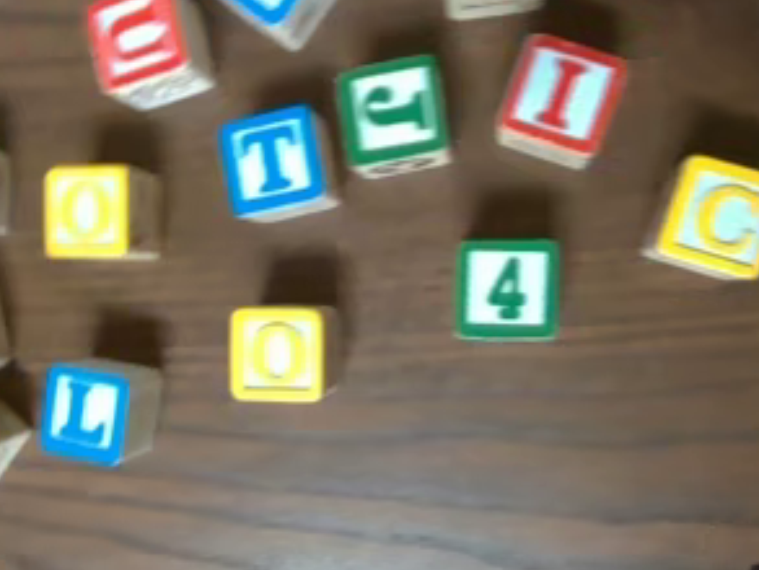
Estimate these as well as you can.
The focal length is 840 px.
the cube at pixel <506, 268> width: 3 cm.
camera depth of the cube at pixel <506, 268>: 26 cm.
